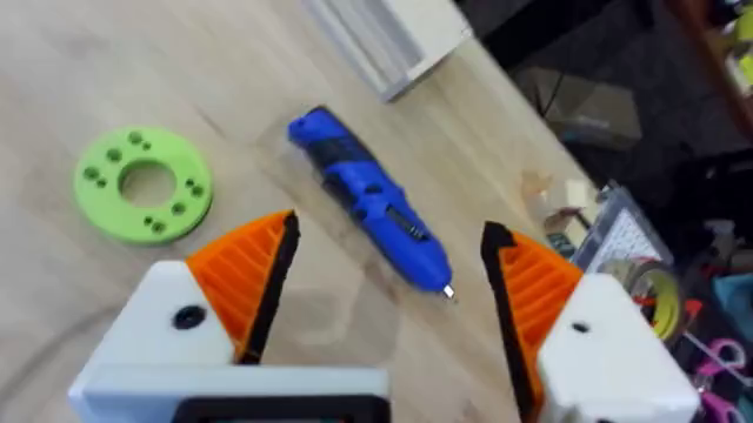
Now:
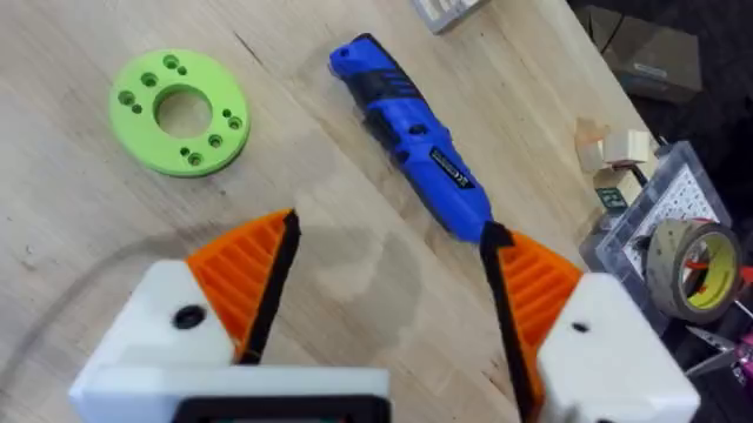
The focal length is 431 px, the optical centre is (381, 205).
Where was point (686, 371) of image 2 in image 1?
hidden
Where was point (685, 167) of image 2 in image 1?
[624, 210]
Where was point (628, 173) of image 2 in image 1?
[573, 219]
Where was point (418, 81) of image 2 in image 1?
[371, 146]
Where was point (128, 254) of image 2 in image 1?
[90, 326]
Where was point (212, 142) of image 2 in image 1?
[175, 210]
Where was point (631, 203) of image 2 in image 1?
[578, 246]
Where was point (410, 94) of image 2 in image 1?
[364, 158]
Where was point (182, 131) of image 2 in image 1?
[146, 201]
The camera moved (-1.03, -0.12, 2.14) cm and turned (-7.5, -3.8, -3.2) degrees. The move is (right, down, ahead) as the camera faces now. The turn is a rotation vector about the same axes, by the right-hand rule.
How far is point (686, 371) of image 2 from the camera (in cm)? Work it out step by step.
Match in image 1: hidden, so can't triangulate
Estimated depth ≈ 43.6 cm
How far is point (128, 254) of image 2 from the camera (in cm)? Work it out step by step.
Match in image 1: (90, 326)
Lens distortion: small
Without the rotation = (90, 326) rotated by (7.5, 3.8, 3.2) degrees = (132, 249)
Parallax in y = 249 − 254 = -5 px, too small to triangulate
Estimated depth ≈ 29.8 cm
